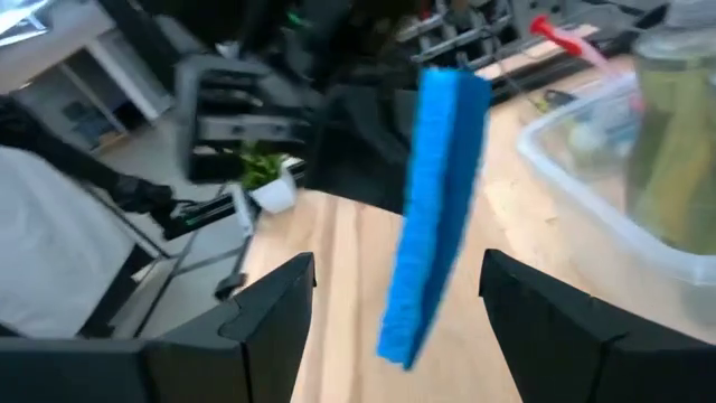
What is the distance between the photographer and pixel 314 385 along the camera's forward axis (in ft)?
1.27

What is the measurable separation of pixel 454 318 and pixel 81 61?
5797 mm

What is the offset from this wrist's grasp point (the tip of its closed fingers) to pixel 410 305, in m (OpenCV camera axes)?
(0.007, 0.018, 0.019)

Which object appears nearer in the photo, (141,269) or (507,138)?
(507,138)

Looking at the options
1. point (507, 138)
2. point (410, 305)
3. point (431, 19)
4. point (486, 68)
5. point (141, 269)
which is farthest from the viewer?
point (141, 269)

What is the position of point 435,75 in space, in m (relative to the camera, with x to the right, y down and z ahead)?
(0.025, -0.042, 0.118)

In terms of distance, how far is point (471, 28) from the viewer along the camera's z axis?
2.05m

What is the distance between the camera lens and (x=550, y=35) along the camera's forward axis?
1.720ft

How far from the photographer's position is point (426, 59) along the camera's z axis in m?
2.12

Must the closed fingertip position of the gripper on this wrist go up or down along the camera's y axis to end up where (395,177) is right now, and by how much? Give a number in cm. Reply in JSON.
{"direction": "up", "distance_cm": 3.1}

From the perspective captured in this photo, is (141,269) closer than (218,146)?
No

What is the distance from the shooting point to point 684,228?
0.26 meters

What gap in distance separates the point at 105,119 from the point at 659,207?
584.7 centimetres

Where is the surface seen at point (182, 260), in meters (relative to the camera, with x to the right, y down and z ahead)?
(-1.257, 0.404, 2.553)

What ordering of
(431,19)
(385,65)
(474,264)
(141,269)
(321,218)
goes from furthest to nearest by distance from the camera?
(141,269) > (431,19) > (321,218) > (474,264) > (385,65)

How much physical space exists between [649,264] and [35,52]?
5.91 meters

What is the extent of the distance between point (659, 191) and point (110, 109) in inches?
230.61

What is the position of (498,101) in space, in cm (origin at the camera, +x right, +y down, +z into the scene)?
(25.3, -18.6, 65.2)

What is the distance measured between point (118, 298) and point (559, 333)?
2.80 metres

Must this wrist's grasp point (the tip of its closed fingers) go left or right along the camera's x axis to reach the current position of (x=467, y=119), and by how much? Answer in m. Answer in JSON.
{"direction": "right", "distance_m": 0.027}

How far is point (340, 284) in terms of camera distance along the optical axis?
1.597 ft

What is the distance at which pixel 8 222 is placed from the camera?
1849 mm

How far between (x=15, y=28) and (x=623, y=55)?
580.8 centimetres

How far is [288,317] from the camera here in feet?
0.26

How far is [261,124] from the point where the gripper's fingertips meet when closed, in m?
0.10

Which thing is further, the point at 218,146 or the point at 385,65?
the point at 385,65

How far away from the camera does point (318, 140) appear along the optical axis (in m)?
0.18
